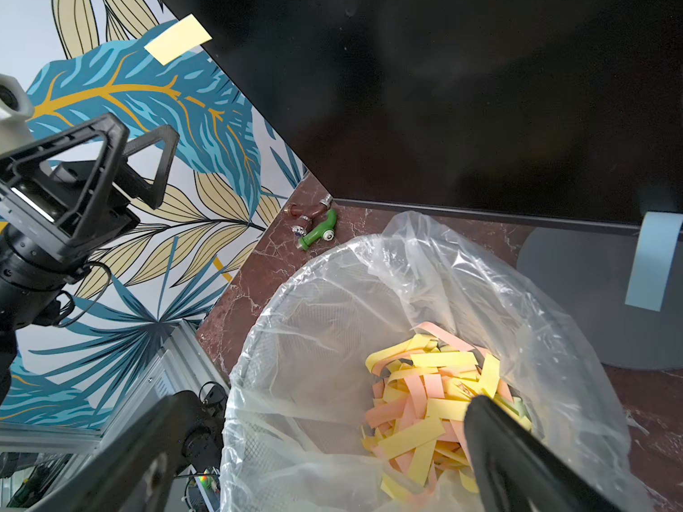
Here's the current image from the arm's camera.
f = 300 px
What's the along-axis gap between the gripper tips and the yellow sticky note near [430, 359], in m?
Still 0.209m.

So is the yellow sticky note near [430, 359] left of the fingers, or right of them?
My answer: right.

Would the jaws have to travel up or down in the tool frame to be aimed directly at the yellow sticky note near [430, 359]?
Go down.

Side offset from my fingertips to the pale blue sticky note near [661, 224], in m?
Maybe 0.245m to the right.

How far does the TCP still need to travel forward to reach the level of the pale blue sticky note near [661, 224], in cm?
That'd be 14.1cm.

